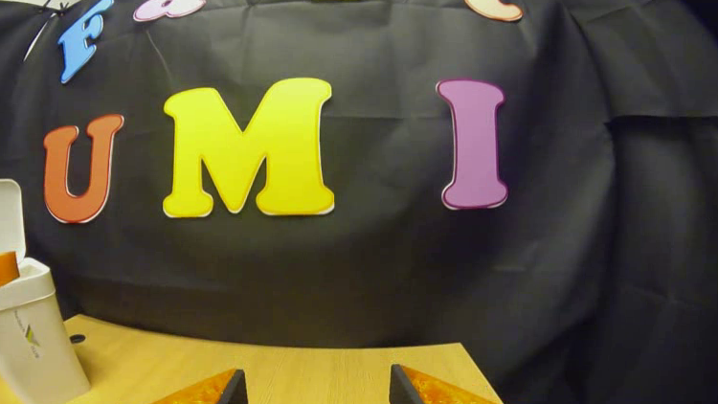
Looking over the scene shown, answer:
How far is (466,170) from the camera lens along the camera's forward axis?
23.30 inches

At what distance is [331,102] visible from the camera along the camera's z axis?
0.581 meters

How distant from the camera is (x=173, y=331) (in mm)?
588

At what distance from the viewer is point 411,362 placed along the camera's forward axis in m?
0.582

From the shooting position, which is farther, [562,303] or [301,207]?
[562,303]

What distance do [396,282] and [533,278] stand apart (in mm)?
347

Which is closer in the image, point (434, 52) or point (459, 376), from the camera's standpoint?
point (459, 376)

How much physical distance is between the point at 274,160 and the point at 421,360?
57.9 centimetres

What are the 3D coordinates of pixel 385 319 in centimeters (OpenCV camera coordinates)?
(6.4, 29.1, 62.9)

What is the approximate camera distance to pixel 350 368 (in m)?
0.556

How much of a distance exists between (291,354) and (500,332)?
0.513 m

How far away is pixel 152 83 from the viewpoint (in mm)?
555

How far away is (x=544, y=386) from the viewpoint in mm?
665

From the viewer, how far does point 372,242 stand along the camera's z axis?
0.593 metres

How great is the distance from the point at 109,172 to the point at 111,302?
1.241ft

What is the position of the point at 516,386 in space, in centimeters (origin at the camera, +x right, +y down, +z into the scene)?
(48.8, 57.9, 64.9)
